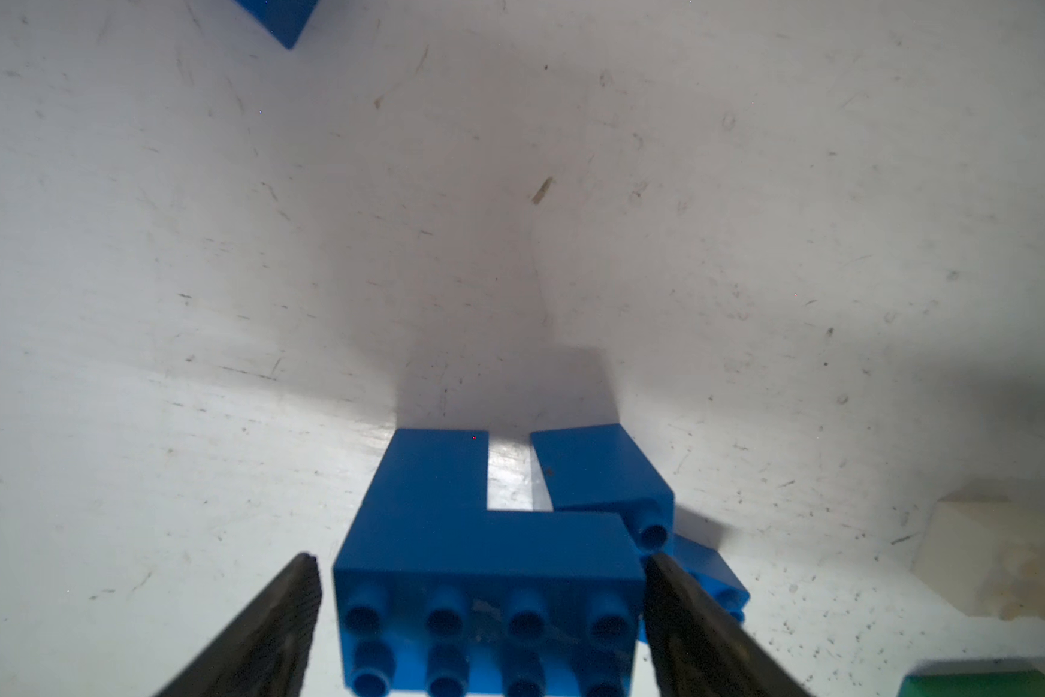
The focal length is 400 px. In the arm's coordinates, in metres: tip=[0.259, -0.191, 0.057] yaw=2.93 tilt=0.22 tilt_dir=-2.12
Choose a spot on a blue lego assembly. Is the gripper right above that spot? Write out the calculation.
Blue lego assembly: at (486, 602)
Spot straight below the gripper: (478, 571)
Gap right in the picture ≈ 0.000 m
Gap up in the picture ≈ 0.007 m, after correcting for the viewing angle (in raw pixels, the point is below the landing spot)
Picture right, in the arm's axes = (cos(yaw), sin(yaw)) = (cos(2.93), sin(2.93)) = (-0.978, 0.210)
Picture up, in the arm's axes = (-sin(yaw), cos(yaw)) = (-0.210, -0.978)
Move = gap right * picture right + gap up * picture up = 0.000 * (-0.978, 0.210) + 0.007 * (-0.210, -0.978) = (-0.001, -0.007) m
Goal = tip + move = (0.259, -0.191) + (-0.001, -0.007) = (0.258, -0.198) m
Distance to move = sqrt((-0.001)^2 + (-0.007)^2) = 0.007 m
Lined up (within 0.02 m)? 0.007 < 0.02, so yes
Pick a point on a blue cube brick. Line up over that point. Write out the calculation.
Blue cube brick: at (598, 472)
Spot straight below the gripper: (478, 571)
Gap right in the picture ≈ 0.035 m
Gap up in the picture ≈ 0.012 m
Picture right, in the arm's axes = (cos(yaw), sin(yaw)) = (cos(2.93), sin(2.93)) = (-0.978, 0.210)
Picture up, in the arm's axes = (-sin(yaw), cos(yaw)) = (-0.210, -0.978)
Move = gap right * picture right + gap up * picture up = 0.035 * (-0.978, 0.210) + 0.012 * (-0.210, -0.978) = (-0.037, -0.004) m
Goal = tip + move = (0.259, -0.191) + (-0.037, -0.004) = (0.222, -0.195) m
Distance to move = sqrt((-0.037)^2 + (-0.004)^2) = 0.037 m
Already lined up (within 0.02 m)? 0.037 >= 0.02, so no
